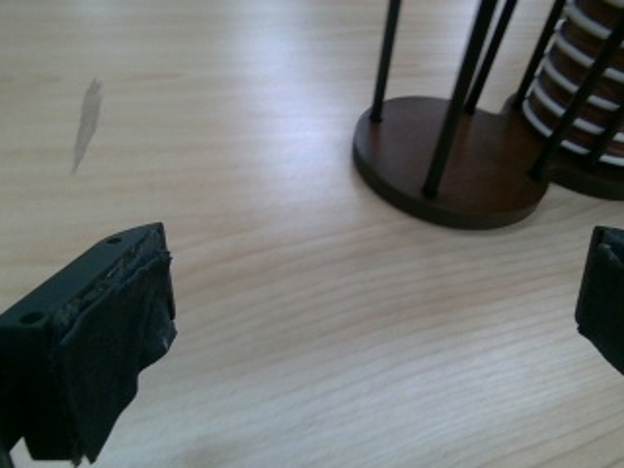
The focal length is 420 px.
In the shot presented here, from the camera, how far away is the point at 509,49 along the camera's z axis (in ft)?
1.216

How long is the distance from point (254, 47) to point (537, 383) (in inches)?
11.41

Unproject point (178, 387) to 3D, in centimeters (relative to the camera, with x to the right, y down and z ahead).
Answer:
(-4.3, 5.0, 13.9)

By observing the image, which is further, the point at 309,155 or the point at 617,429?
the point at 309,155

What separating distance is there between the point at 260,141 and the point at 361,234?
8.6 cm

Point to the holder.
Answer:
[449, 176]

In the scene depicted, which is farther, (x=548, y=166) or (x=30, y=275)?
(x=548, y=166)

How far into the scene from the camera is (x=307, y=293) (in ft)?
0.556

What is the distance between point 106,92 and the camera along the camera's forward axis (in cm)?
26.0

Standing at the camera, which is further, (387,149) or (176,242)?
(387,149)

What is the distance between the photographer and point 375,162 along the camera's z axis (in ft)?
0.703

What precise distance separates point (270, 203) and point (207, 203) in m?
0.029

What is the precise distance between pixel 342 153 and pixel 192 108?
0.095m

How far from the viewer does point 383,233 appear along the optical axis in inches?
7.75

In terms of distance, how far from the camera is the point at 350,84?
0.972ft

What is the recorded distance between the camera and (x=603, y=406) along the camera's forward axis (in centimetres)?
14.5

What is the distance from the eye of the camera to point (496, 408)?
0.142 m

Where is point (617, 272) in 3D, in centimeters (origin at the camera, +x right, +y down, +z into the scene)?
(5.7, 0.7, 7.6)
